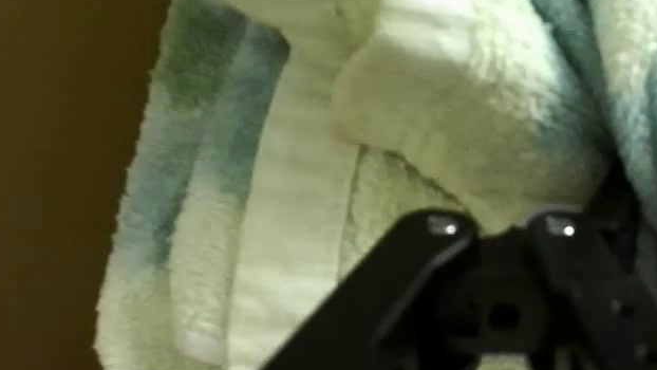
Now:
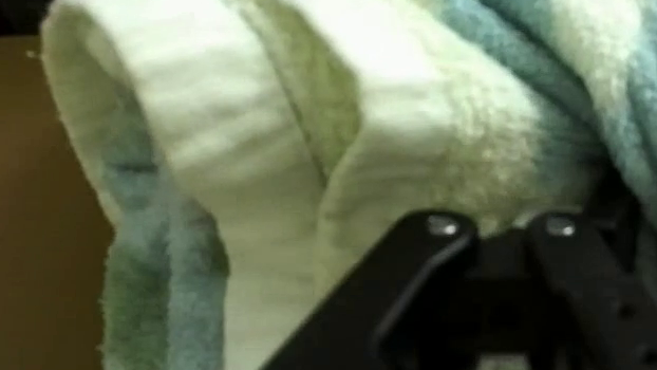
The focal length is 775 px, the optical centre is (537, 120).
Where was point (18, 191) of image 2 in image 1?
out of view
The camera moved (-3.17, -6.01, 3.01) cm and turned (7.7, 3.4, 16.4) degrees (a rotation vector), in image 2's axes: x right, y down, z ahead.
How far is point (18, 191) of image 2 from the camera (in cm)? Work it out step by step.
In image 1: out of view, so can't triangulate
Estimated depth ≈ 34.8 cm
